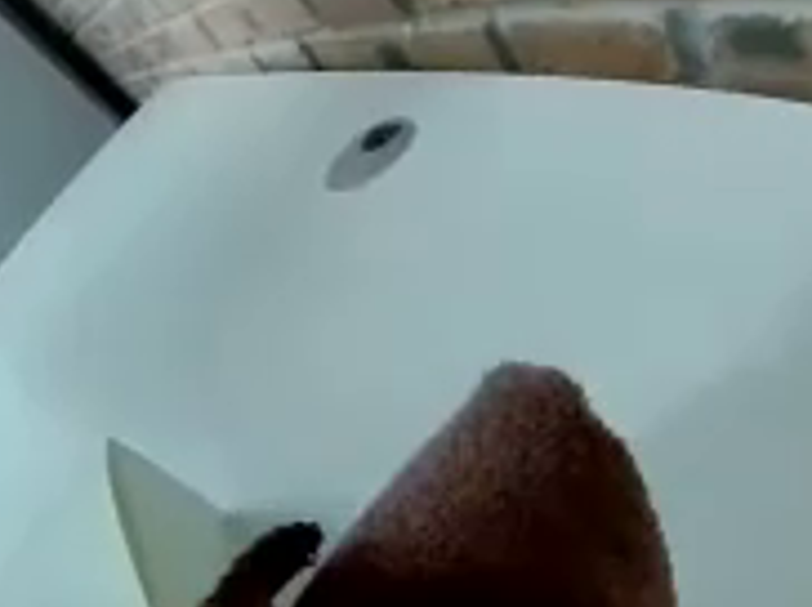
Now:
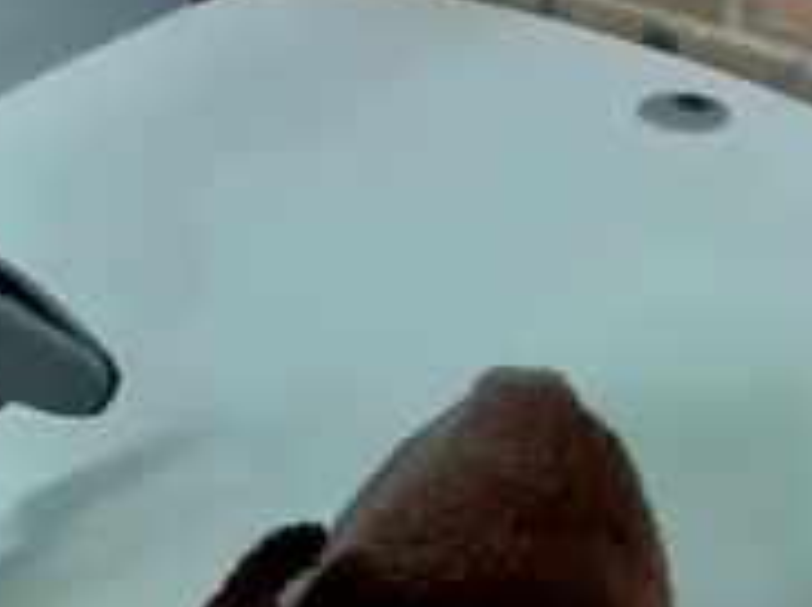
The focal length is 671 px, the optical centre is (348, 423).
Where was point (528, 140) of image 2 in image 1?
[233, 259]
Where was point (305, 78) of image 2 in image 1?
[124, 234]
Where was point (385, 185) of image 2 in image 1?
[129, 357]
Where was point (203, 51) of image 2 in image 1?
[80, 219]
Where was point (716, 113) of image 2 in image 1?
[401, 141]
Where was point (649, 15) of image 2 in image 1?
[368, 36]
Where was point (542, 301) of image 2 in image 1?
[181, 472]
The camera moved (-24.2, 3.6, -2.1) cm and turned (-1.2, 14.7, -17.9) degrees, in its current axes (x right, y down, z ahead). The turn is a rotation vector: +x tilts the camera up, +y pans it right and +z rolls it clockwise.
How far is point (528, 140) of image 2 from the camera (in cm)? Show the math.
Match in image 1: (233, 259)
Lens distortion: too large to triangulate
Depth by eye: about 39.0 cm
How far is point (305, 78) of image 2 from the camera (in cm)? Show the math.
Match in image 1: (124, 234)
Lens distortion: too large to triangulate
Depth by eye: about 53.8 cm
